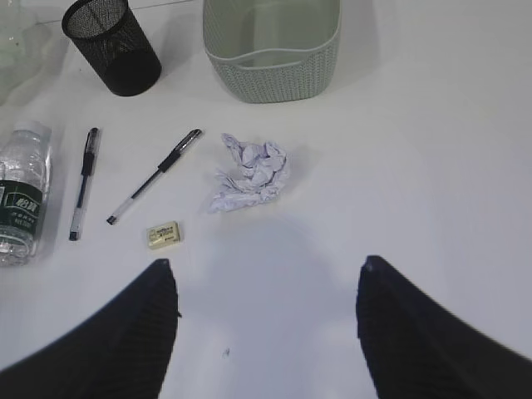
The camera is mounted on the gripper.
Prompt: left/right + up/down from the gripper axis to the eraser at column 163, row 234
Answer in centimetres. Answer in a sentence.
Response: Move the gripper 10 cm to the left and 16 cm down.

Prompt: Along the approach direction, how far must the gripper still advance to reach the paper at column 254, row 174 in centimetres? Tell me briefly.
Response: About 30 cm, forward only.

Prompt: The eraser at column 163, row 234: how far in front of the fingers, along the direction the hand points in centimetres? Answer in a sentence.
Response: I'd say 28 cm.

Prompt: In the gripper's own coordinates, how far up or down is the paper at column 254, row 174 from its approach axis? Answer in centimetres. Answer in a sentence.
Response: The gripper's vertical error to the paper at column 254, row 174, expressed in its own frame, is 10 cm down.

